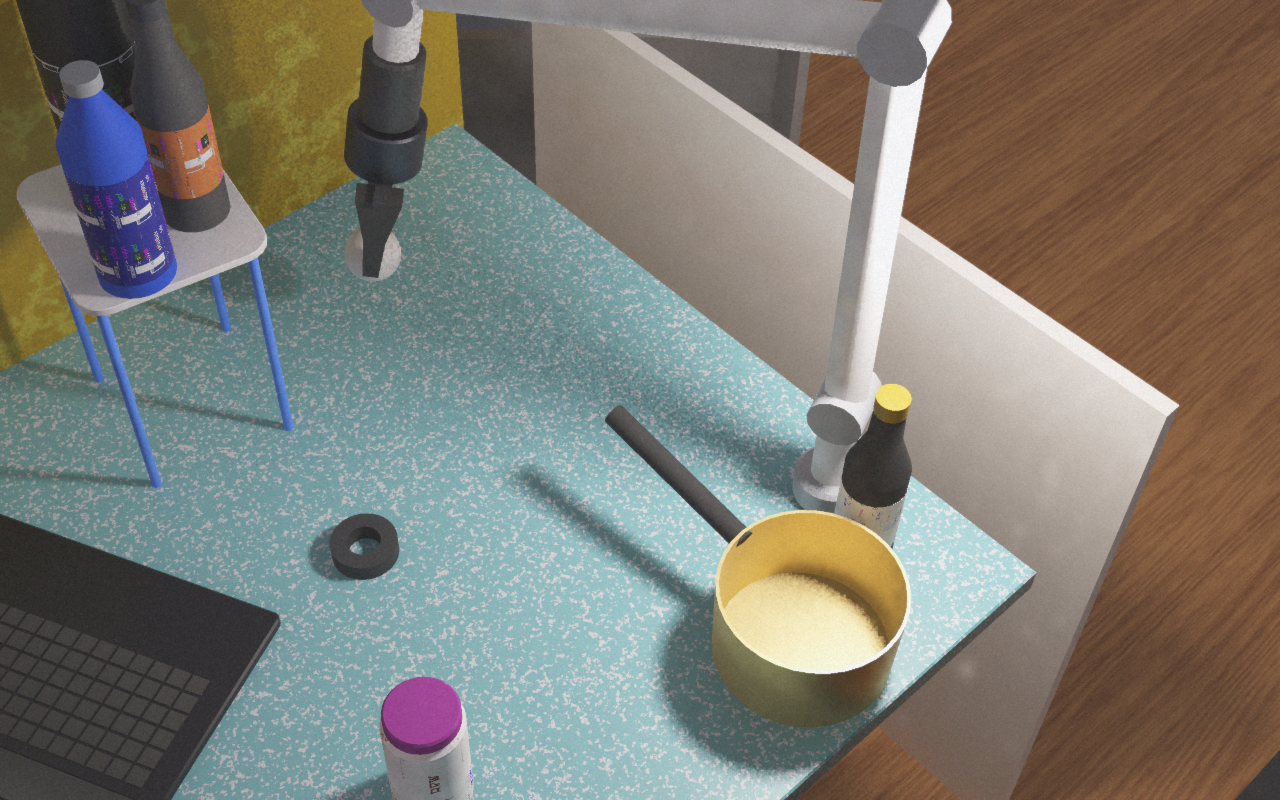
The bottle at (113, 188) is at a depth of 1.29 m.
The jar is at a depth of 1.26 m.
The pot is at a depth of 1.51 m.
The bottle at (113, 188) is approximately 0.07 m in width.
